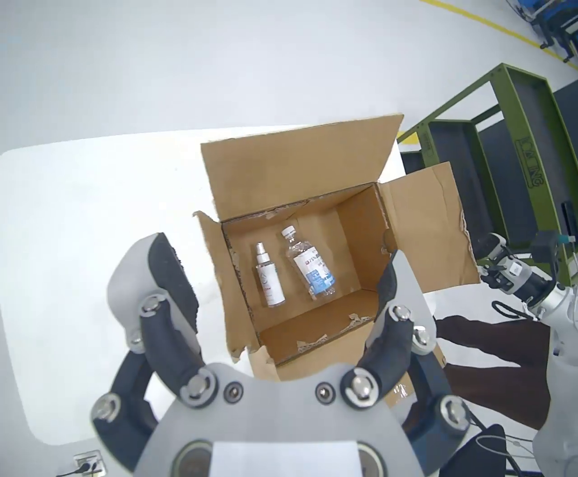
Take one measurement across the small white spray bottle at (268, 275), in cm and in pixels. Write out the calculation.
Actual size ~ 13.7 cm
Edge pixels: (258, 242), (277, 304)
Size in pixels = sqrt((277 - 258)**2 + (304 - 242)**2) = 65 px
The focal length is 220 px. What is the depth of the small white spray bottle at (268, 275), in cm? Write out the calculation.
Distance from the camera = focal length * actual size / size in pixels = 220 * 13.7 / 65 = 46.4 cm
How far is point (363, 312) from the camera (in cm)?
39.9
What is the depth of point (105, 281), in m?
0.411
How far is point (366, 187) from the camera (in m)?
0.420
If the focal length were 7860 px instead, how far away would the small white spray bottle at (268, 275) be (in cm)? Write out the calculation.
Distance from the camera = focal length * actual size / size in pixels = 7860 * 13.7 / 65 = 1656.6 cm
